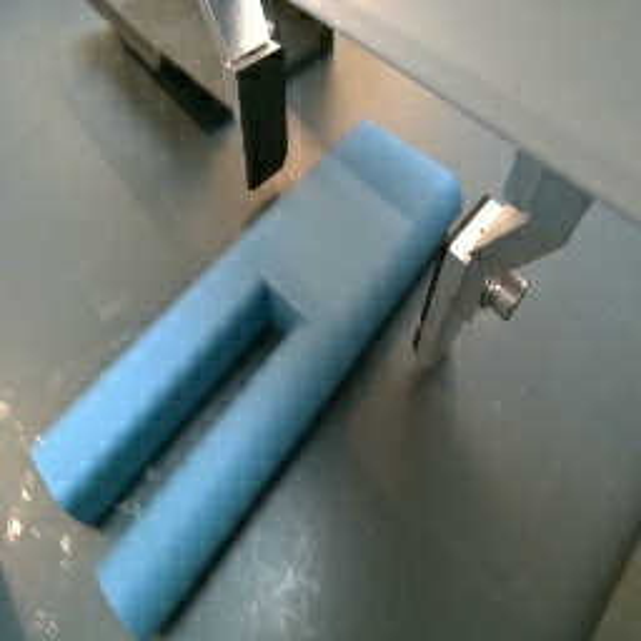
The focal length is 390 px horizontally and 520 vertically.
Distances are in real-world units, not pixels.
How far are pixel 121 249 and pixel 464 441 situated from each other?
0.480ft

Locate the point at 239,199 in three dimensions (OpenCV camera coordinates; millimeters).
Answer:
(-33, -42, 177)

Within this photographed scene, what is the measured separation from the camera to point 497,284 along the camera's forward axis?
10.5 centimetres

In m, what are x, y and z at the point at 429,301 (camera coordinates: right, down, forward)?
(0.036, -0.005, 0.122)

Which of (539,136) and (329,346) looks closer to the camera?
(539,136)

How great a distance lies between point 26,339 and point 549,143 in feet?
0.564

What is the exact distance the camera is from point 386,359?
139 millimetres

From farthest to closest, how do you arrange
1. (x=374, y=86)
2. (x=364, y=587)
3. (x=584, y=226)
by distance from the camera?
(x=374, y=86) → (x=584, y=226) → (x=364, y=587)

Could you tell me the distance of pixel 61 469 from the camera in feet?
0.344

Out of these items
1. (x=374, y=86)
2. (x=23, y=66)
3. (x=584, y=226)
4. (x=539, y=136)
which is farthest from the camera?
(x=23, y=66)

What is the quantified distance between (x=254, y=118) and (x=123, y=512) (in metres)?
0.116

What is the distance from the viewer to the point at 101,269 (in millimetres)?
162

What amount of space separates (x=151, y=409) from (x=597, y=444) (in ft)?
0.452

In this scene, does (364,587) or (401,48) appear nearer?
(401,48)

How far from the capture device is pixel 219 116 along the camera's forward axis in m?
0.205

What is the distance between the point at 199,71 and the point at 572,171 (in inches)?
7.97

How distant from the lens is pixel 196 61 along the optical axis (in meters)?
0.217

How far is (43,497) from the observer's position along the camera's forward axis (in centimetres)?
12.1

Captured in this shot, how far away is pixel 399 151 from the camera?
157 millimetres

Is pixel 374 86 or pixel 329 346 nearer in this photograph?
pixel 329 346

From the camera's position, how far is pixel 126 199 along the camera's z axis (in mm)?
180

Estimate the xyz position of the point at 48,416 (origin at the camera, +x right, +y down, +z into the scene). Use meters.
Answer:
(-0.091, 0.024, 0.133)

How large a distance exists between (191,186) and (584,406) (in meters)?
0.170
